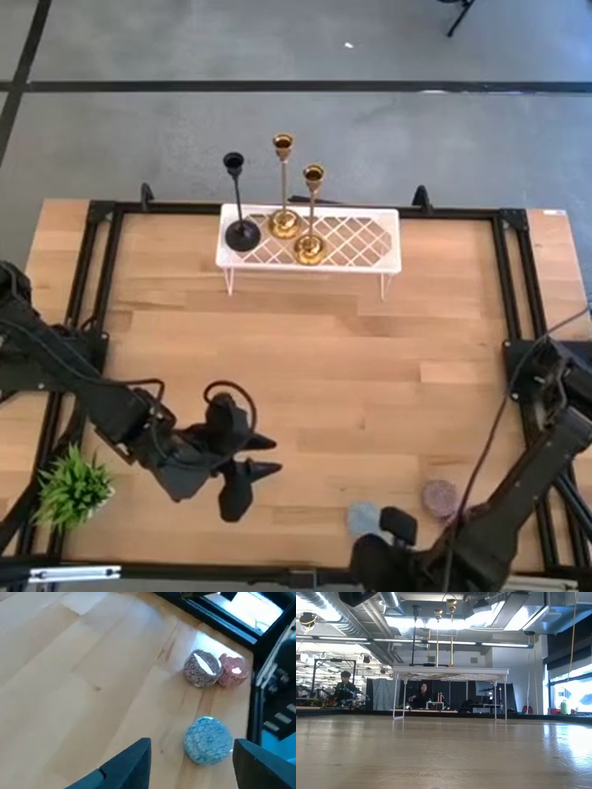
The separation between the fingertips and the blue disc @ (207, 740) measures 219 millimetres.
